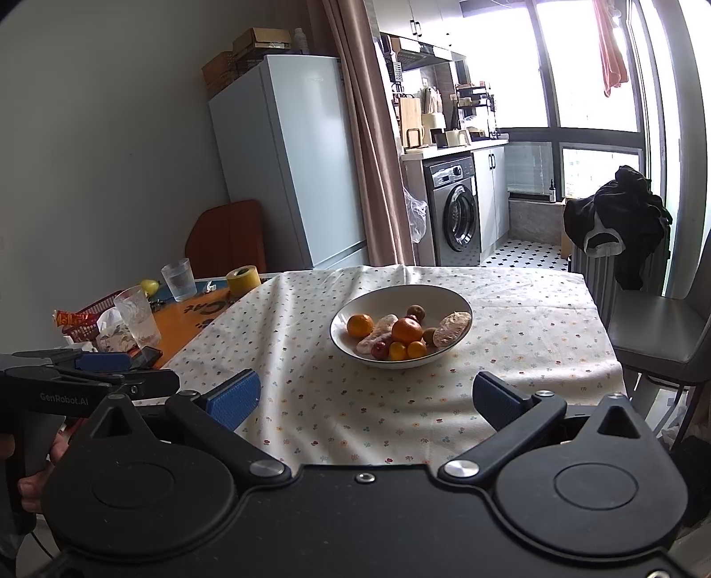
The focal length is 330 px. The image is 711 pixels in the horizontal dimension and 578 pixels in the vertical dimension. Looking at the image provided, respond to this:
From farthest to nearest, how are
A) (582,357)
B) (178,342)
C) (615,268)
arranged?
1. (615,268)
2. (178,342)
3. (582,357)

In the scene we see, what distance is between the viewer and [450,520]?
0.140 ft

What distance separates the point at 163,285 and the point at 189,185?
62.8 centimetres

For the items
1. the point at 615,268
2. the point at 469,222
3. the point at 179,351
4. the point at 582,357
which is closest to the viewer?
the point at 582,357

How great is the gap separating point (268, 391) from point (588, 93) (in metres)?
2.95

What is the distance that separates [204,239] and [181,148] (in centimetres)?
46.2

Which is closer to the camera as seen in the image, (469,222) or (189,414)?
(189,414)

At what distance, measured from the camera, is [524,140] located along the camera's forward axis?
245.2 cm

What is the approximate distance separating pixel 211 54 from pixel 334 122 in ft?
2.65

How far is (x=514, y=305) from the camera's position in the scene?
0.51 meters

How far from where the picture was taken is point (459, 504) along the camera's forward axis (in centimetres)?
4.7

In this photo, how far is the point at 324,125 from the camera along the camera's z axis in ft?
4.01

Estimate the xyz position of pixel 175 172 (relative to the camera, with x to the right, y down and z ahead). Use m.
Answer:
(-0.874, -0.559, 1.283)

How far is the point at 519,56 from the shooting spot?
2.10 metres

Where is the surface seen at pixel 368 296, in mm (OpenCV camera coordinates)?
(6, 6, 559)

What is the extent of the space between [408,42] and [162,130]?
59.34 inches

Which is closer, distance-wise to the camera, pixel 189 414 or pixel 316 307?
pixel 189 414

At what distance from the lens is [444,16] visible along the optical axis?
74.54 inches

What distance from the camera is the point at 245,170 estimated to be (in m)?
1.33

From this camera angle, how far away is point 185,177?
132.8cm

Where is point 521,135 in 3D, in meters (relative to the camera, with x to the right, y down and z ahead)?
(1.386, -1.387, 2.453)

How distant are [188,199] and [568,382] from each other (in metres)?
1.59

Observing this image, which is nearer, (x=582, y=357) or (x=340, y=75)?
(x=582, y=357)
